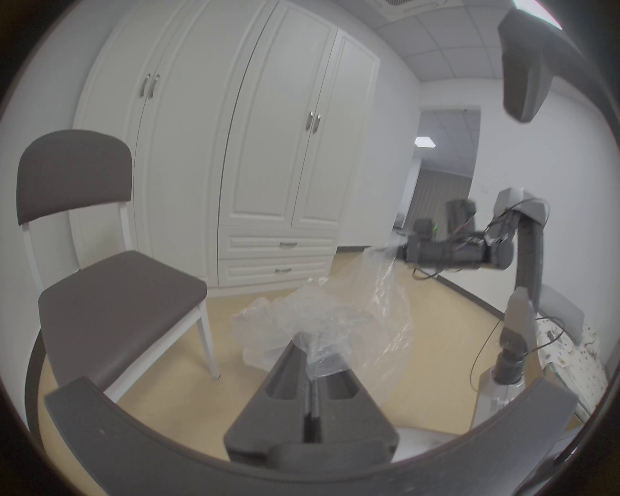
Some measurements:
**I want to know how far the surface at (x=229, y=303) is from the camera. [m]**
Roughly 0.889 m

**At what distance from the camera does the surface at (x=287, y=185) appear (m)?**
Roughly 0.847 m

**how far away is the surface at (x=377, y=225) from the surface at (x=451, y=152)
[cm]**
Roughly 405.3 cm

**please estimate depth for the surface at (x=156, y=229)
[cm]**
Roughly 59.2 cm

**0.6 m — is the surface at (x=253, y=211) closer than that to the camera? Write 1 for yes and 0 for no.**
0

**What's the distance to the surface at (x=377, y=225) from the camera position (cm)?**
Roughly 228.8 cm

